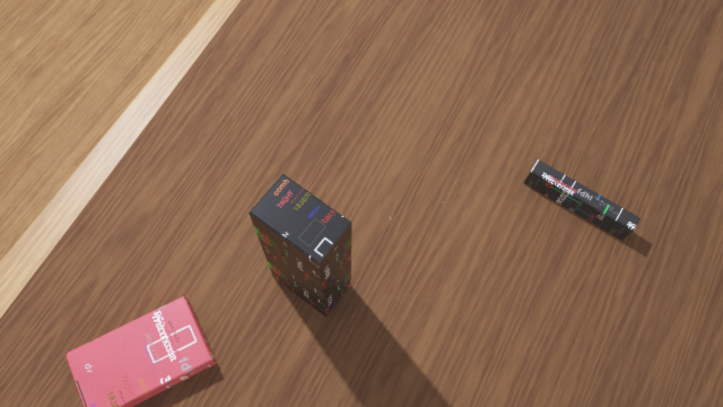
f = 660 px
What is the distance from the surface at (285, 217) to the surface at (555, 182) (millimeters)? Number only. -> 195
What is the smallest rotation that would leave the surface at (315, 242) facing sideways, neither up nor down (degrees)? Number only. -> 90
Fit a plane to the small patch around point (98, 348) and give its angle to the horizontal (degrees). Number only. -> 0
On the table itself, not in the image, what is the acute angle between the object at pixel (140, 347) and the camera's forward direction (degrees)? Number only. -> 59
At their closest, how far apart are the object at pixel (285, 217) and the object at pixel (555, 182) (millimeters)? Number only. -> 134
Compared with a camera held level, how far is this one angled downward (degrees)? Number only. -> 68
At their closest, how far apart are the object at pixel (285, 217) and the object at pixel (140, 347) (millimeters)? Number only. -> 52
